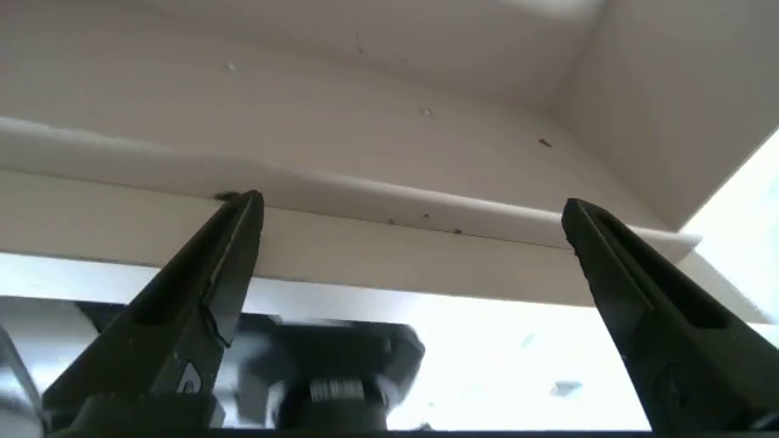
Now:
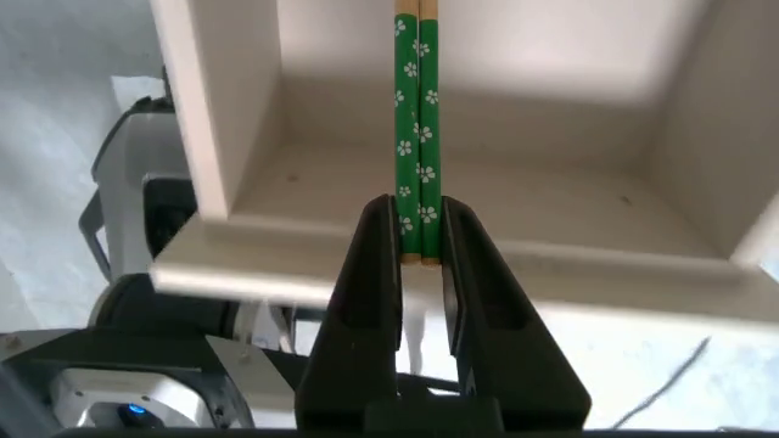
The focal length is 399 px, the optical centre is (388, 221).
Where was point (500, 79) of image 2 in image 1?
out of view
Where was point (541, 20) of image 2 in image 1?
out of view
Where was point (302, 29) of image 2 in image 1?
out of view
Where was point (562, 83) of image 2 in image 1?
out of view
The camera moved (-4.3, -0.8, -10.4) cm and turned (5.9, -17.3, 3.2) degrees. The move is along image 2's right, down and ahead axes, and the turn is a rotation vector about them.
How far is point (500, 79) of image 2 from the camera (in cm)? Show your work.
In image 1: out of view, so can't triangulate
Estimated depth ~ 33.3 cm
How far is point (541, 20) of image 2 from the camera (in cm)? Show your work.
In image 1: out of view, so can't triangulate
Estimated depth ~ 30.8 cm
